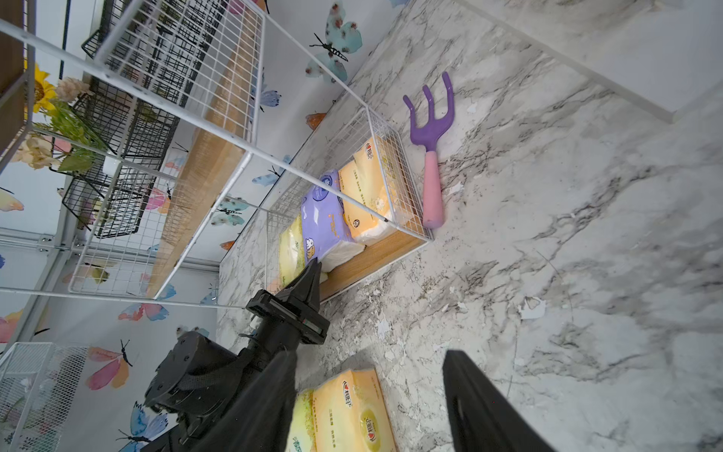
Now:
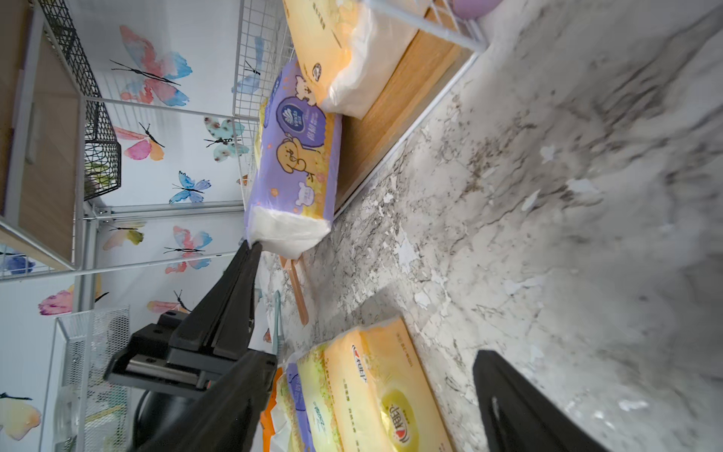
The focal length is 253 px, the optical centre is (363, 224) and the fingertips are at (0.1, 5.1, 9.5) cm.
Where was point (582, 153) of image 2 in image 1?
[462, 293]
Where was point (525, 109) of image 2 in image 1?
[445, 270]
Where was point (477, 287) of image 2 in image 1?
[420, 348]
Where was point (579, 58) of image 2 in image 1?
[462, 259]
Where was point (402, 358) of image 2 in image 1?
[373, 392]
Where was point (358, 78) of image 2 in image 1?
[377, 235]
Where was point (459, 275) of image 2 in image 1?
[412, 341]
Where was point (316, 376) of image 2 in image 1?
[303, 412]
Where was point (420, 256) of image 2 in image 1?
[392, 329]
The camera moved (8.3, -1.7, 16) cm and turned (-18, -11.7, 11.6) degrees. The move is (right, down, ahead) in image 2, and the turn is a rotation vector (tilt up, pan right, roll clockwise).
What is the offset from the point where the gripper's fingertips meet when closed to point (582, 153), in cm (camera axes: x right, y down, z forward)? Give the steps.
Same point in image 1: (462, 293)
Lens distortion: small
Without the rotation = (462, 293) rotated by (18, 11.7, -11.6) degrees = (529, 187)
Shift in x = 529 − 582 = -53 px
Pixels from centre = 529 − 363 = 166 px
Depth = (focal length × move right − pixels from centre × move ahead) ÷ shift = (253 × 8.3 − 166 × 16) ÷ (-53) = (2099.9 − 2656) ÷ (-53) = -556.1 ÷ (-53) = 10.5 cm
Right of the camera ≈ 9.1 cm
Down from the camera ≈ -2.8 cm
Offset = (right, down, depth) − fingertips = (9.1, -2.8, 10.5) − (0.1, 5.1, 9.5) = (9.0, -7.9, 1.0) cm
Between the fingers? no
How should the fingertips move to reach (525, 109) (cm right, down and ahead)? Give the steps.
Same point in image 1: (445, 270)
Lens distortion: small, but non-square pixels can throw off triangulation
Depth by eye ≈ 12.4 cm
Right of the camera ≈ 7.9 cm
Down from the camera ≈ -5.3 cm
Offset = (right, down, depth) − fingertips = (7.9, -5.3, 12.4) − (0.1, 5.1, 9.5) = (7.8, -10.4, 2.9) cm
Between the fingers? no
